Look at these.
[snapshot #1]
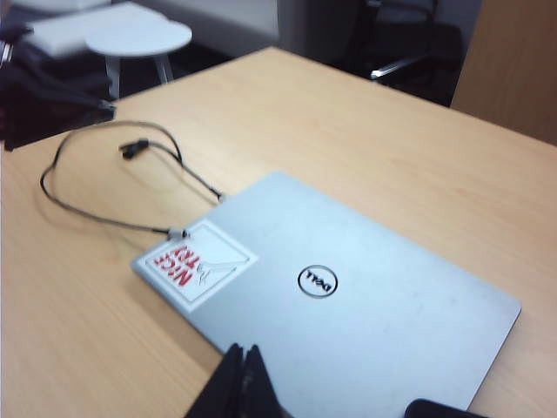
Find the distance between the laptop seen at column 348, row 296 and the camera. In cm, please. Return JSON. {"estimate_cm": 38.3}
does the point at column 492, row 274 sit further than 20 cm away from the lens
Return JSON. {"estimate": true}
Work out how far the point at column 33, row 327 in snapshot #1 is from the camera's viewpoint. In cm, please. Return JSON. {"estimate_cm": 37.5}
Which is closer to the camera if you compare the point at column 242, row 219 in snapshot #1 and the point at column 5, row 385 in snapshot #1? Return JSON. {"estimate": "point at column 5, row 385 in snapshot #1"}
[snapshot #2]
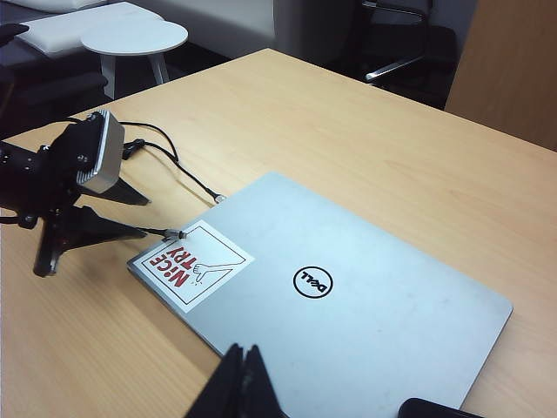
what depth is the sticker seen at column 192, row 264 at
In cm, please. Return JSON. {"estimate_cm": 41.4}
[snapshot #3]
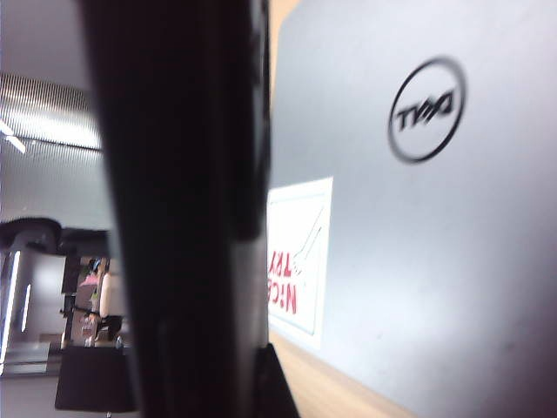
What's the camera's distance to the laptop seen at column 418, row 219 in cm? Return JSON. {"estimate_cm": 15.3}
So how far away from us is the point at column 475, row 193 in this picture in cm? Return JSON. {"estimate_cm": 13.0}
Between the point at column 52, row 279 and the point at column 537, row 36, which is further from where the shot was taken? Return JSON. {"estimate": "point at column 52, row 279"}
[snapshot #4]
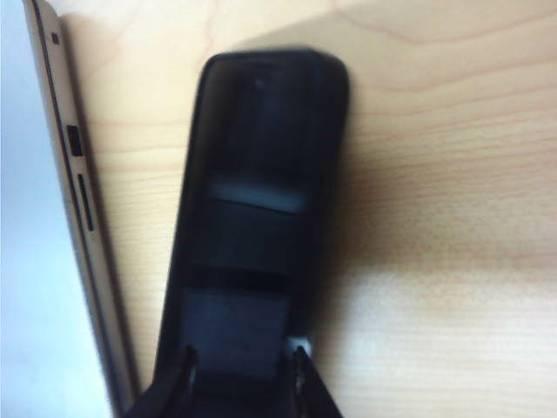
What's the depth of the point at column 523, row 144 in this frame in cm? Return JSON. {"estimate_cm": 12.2}
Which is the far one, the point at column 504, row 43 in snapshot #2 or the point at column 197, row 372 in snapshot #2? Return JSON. {"estimate": "point at column 504, row 43 in snapshot #2"}
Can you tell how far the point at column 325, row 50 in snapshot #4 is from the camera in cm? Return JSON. {"estimate_cm": 14.1}
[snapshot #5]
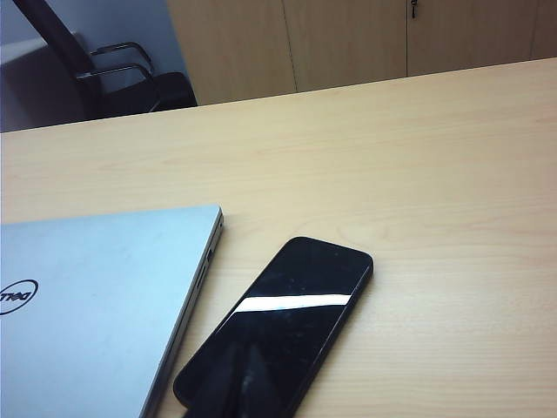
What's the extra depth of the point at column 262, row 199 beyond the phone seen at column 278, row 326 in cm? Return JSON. {"estimate_cm": 16.2}
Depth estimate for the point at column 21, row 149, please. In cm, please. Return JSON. {"estimate_cm": 72.6}
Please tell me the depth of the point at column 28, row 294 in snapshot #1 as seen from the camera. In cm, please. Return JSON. {"estimate_cm": 40.3}
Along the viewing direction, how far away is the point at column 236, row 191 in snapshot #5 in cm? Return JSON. {"estimate_cm": 46.5}
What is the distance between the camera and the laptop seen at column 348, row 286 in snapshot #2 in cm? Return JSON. {"estimate_cm": 39.8}
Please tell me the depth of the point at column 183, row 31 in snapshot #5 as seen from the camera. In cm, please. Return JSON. {"estimate_cm": 178.2}
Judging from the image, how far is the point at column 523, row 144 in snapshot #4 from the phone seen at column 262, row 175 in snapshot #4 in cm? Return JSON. {"estimate_cm": 8.2}
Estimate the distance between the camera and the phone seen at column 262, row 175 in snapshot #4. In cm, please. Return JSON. {"estimate_cm": 13.2}
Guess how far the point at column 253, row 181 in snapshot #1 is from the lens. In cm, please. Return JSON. {"estimate_cm": 55.2}
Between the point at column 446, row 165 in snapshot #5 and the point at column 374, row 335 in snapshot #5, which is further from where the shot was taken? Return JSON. {"estimate": "point at column 446, row 165 in snapshot #5"}
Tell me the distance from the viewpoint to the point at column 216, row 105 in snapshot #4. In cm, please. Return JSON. {"estimate_cm": 14.3}
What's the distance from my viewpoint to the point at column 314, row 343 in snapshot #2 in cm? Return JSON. {"estimate_cm": 35.0}
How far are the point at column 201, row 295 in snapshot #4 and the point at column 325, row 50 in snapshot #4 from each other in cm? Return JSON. {"estimate_cm": 9.6}
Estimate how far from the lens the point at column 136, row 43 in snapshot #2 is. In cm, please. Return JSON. {"estimate_cm": 193.3}
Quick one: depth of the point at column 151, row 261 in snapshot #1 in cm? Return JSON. {"estimate_cm": 41.3}
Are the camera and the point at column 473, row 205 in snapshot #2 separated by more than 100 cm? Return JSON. {"estimate": false}
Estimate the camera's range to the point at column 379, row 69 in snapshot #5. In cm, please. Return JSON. {"estimate_cm": 178.5}
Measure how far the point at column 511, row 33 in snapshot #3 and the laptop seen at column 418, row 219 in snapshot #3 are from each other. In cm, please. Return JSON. {"estimate_cm": 6.8}
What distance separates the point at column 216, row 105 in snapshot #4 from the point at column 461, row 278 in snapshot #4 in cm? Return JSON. {"estimate_cm": 10.5}
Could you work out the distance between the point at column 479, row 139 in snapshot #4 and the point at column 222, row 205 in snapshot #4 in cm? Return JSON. {"estimate_cm": 8.7}
